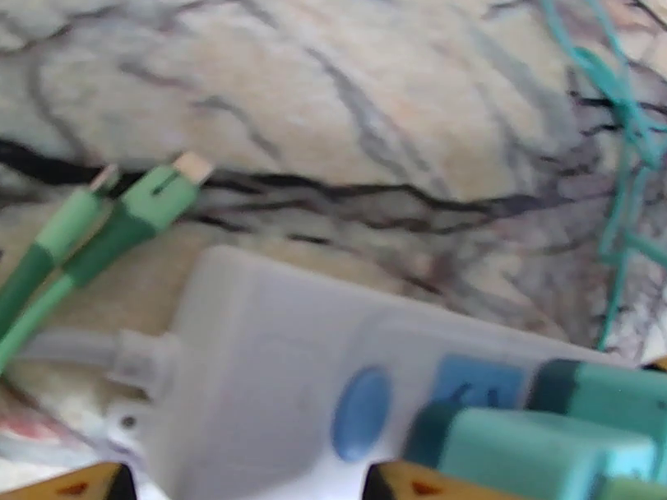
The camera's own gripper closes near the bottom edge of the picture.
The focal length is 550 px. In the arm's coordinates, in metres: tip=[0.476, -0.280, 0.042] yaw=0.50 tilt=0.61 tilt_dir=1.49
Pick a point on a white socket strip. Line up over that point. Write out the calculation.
White socket strip: at (266, 386)
Going straight down, the gripper lands at: (223, 469)
Error right in the image ~ 0.008 m
Error up in the image ~ 0.015 m
Image right, in the arm's axes = (cos(yaw), sin(yaw)) = (cos(0.50), sin(0.50)) = (0.878, 0.479)
Image up, in the arm's axes = (-sin(yaw), cos(yaw)) = (-0.479, 0.878)
Move = error right * image right + error up * image up = 0.008 * (0.878, 0.479) + 0.015 * (-0.479, 0.878) = (0.000, 0.017) m
Target = tip + move = (0.476, -0.280) + (0.000, 0.017) = (0.476, -0.263) m
Distance to move = sqrt(0.000**2 + 0.017**2) = 0.017 m
Lined up already (within 0.02 m)? 0.017 < 0.02, so yes
